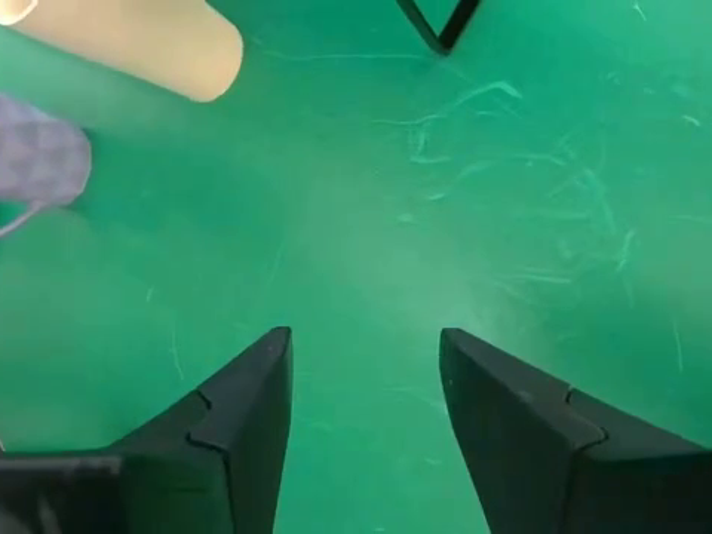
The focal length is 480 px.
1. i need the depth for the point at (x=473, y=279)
About 24.3 cm.
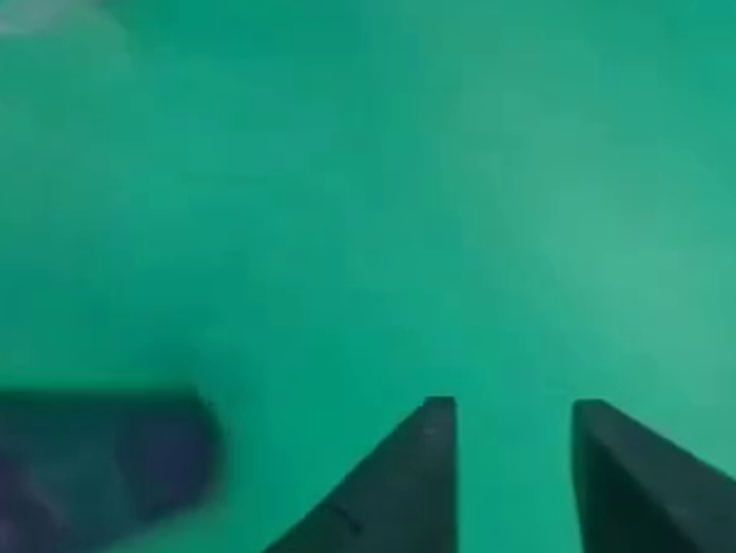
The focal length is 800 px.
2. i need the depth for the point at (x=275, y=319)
About 36.5 cm.
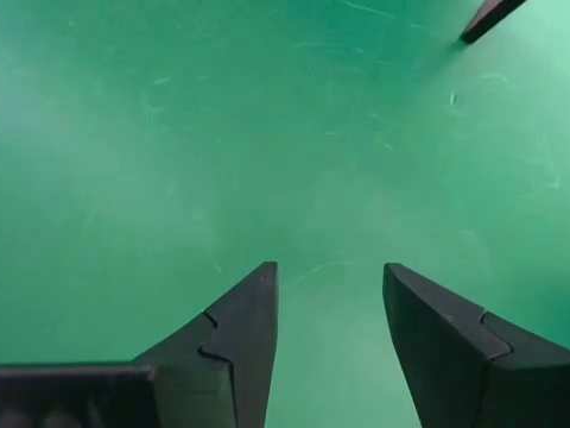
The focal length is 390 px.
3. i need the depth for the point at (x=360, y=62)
About 29.9 cm.
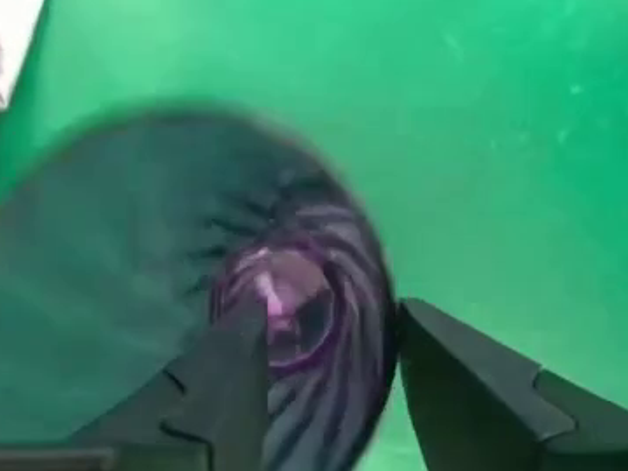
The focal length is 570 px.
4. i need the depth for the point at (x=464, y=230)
About 28.1 cm.
